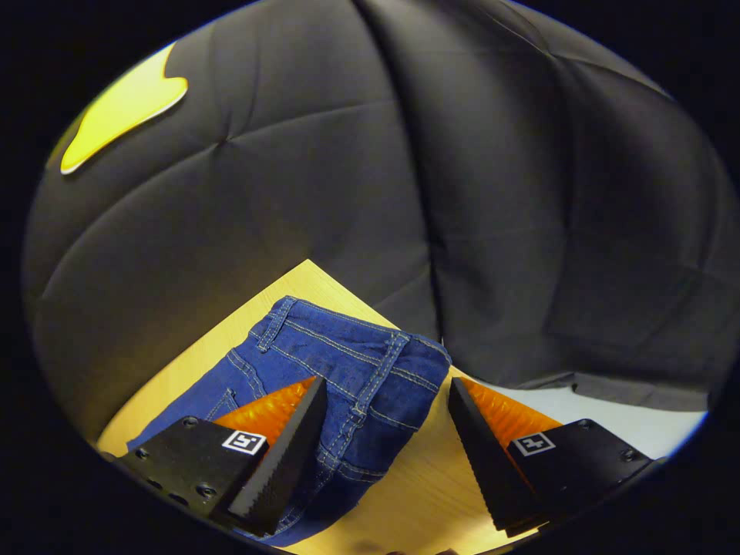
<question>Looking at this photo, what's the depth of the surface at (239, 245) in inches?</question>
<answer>10.0 in</answer>
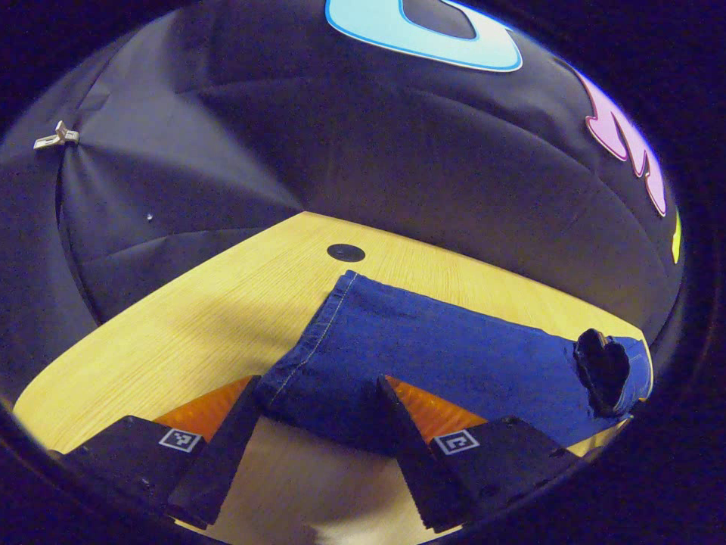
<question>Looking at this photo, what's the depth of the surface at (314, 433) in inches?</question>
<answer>4.6 in</answer>
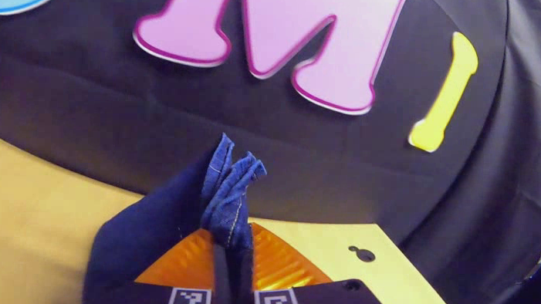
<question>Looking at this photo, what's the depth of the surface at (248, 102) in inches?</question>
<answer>12.7 in</answer>
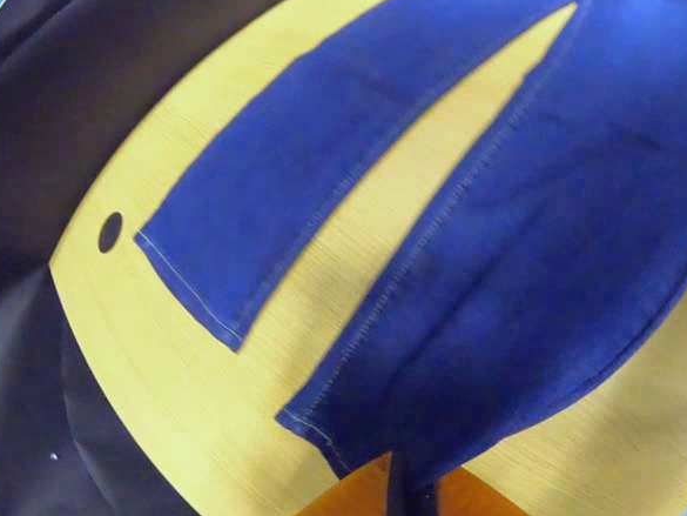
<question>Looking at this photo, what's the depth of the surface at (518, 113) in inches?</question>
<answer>9.4 in</answer>
